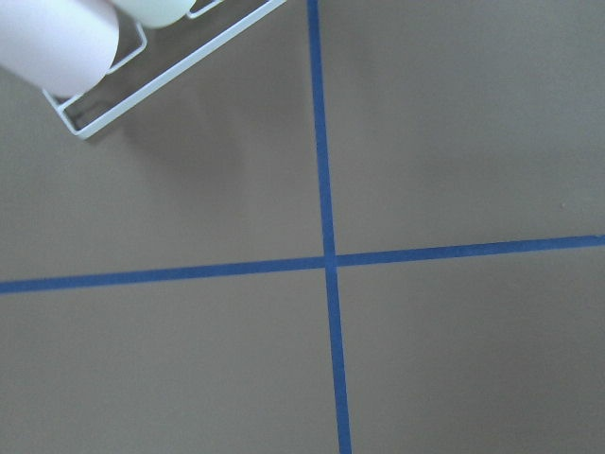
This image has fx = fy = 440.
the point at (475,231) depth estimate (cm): 37.8
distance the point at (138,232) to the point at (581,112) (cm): 40.2
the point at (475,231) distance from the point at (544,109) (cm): 12.8
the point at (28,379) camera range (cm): 35.9
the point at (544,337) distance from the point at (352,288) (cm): 16.8
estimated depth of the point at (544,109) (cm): 38.9
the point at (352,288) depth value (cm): 37.1
